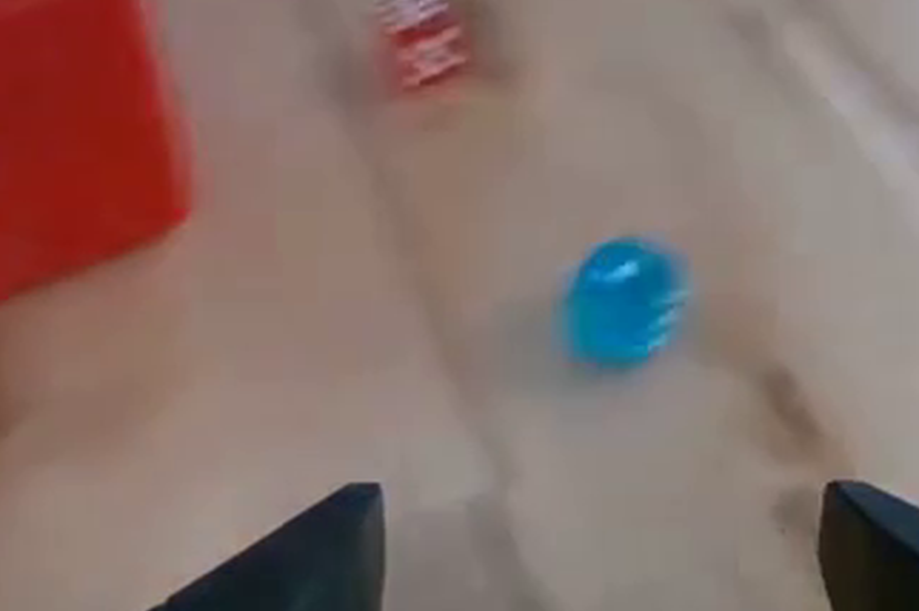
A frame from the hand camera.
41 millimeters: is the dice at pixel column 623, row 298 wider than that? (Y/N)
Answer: N.
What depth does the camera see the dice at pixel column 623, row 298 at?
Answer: Approximately 141 millimeters.
